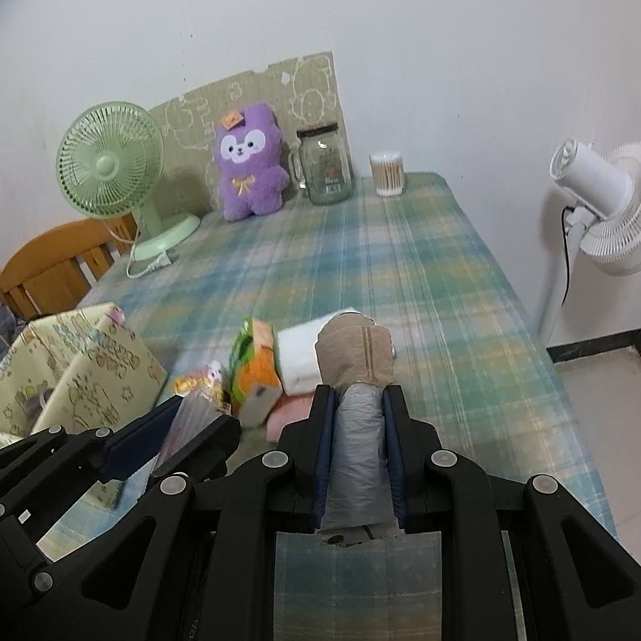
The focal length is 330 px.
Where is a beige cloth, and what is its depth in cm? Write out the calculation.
Position in the image: (352, 348)
Endpoints: (317, 358), (392, 345)
Apparent span = √((392 − 317)² + (358 − 345)²) = 76 px
Physical span ≈ 3.0 cm
Depth = focal length × physical span / apparent span = 330 × 3.0 / 76 = 13.0 cm
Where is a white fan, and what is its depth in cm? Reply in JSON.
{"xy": [626, 215], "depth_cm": 42.8}
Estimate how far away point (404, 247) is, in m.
0.40
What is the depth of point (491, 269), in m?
0.34
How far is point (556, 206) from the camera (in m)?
0.66
